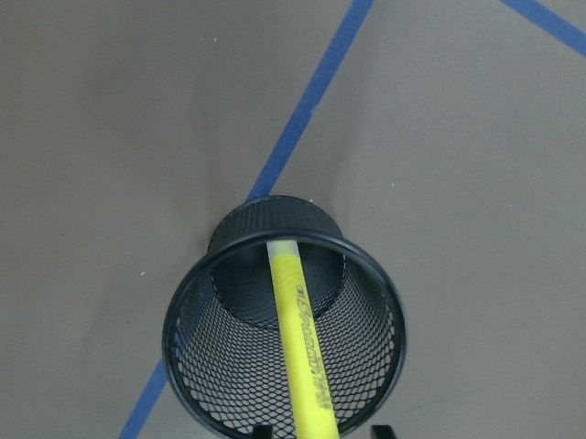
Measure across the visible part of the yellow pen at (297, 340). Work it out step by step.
Real span ≈ 1.4 cm
Endpoints: (282, 343), (316, 338)
Span in the image = √((316 − 282)² + (343 − 338)²) = 34 px
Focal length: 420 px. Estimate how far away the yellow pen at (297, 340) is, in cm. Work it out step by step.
Depth = focal length × real span ÷ span in the image = 420 × 1.4 ÷ 34 = 17.3 cm
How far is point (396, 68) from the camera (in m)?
0.23
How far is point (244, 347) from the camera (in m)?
0.23
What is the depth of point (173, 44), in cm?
22.1
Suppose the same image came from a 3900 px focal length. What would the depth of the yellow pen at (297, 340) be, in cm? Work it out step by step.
Depth = focal length × real span ÷ span in the image = 3900 × 1.4 ÷ 34 = 160.6 cm
